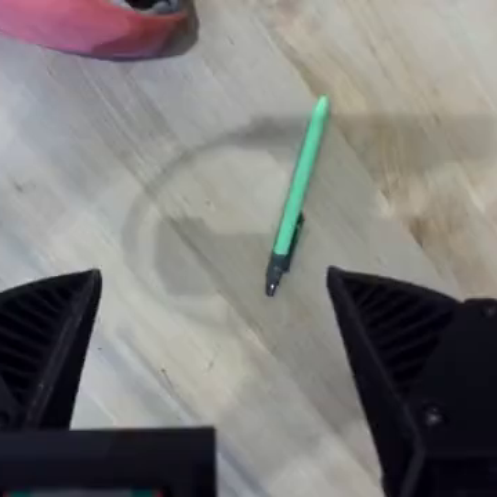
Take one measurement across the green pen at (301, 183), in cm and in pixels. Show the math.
Actual size ≈ 14.7 cm
Endpoints: (270, 296), (326, 95)
Size in the image = √((326 − 270)² + (296 − 95)²) = 209 px
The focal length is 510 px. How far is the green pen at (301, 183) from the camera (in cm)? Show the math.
Distance = focal length × actual size / size in the image = 510 × 14.7 / 209 = 35.9 cm
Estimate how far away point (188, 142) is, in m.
0.359
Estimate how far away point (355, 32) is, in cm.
33.2
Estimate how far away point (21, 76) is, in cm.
35.9
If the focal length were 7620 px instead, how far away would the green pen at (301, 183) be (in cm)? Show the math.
Distance = focal length × actual size / size in the image = 7620 × 14.7 / 209 = 536.0 cm
